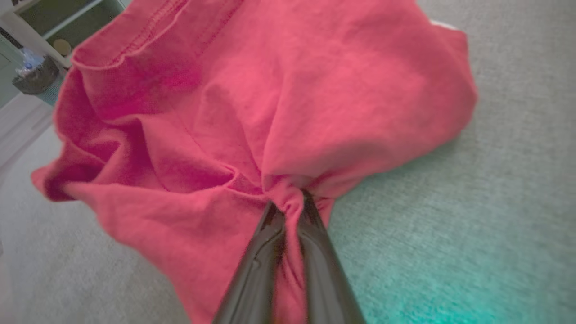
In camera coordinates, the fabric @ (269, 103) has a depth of 91 millimetres.
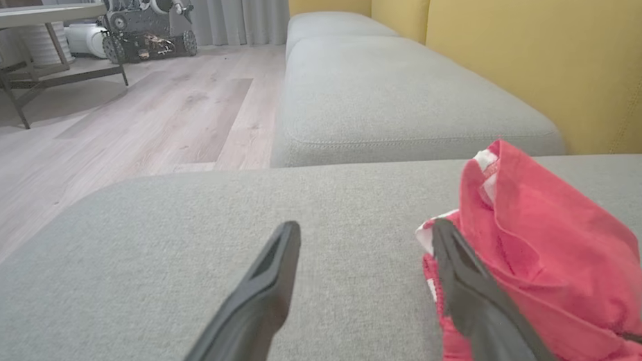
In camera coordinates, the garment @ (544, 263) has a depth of 183 millimetres.
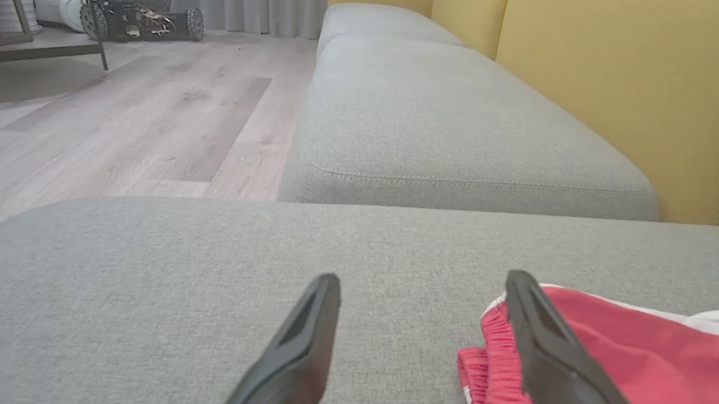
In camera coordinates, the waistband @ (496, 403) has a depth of 151 millimetres.
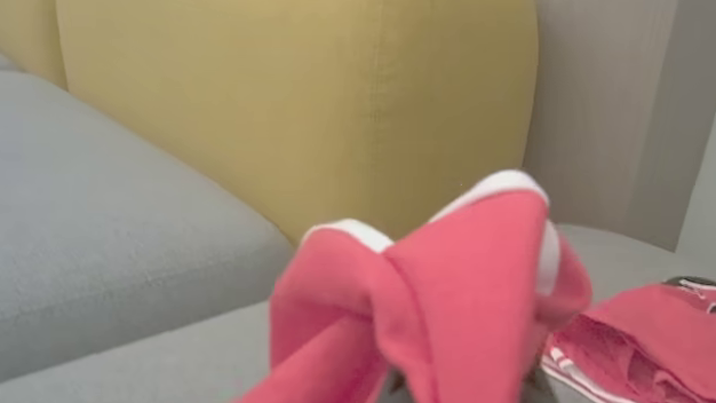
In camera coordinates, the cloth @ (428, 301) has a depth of 82 millimetres.
